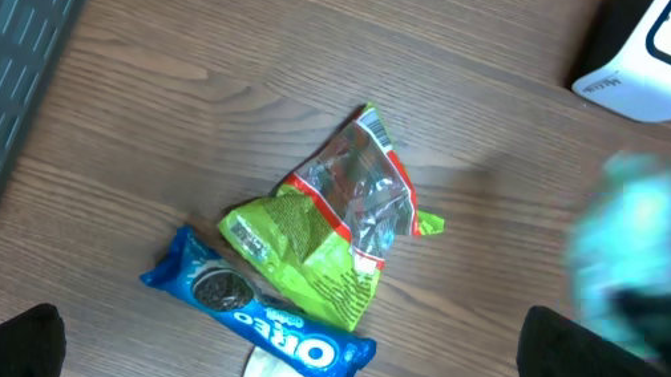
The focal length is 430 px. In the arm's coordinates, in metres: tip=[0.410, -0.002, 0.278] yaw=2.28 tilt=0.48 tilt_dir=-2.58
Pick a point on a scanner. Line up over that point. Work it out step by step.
Scanner: at (662, 57)
Where the gripper would land: (257, 225)
Error right in the picture ~ 0.310 m
Error up in the picture ~ 0.136 m
Picture right, in the arm's axes = (cos(yaw), sin(yaw)) = (cos(2.28), sin(2.28)) = (-0.651, 0.759)
Picture up, in the arm's axes = (-sin(yaw), cos(yaw)) = (-0.759, -0.651)
Move = error right * picture right + error up * picture up = 0.310 * (-0.651, 0.759) + 0.136 * (-0.759, -0.651) = (-0.305, 0.147) m
Goal = tip + move = (0.410, -0.002) + (-0.305, 0.147) = (0.105, 0.145) m
Distance to move = sqrt((-0.305)**2 + 0.147**2) = 0.339 m
Lined up before the move (within 0.02 m)? 0.339 >= 0.02, so no
